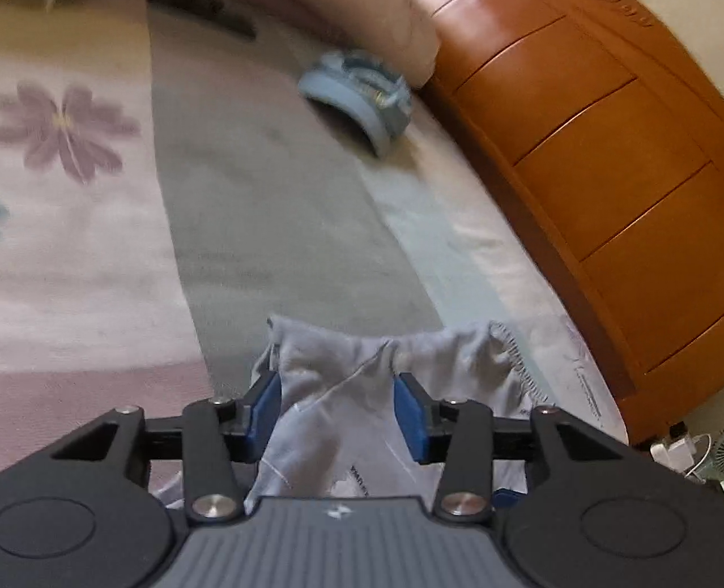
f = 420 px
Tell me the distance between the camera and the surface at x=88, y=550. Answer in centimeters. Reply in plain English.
4 centimeters.
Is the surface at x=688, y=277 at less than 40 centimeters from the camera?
nope
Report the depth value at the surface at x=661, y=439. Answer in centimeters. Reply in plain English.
It's roughly 63 centimeters from the lens.
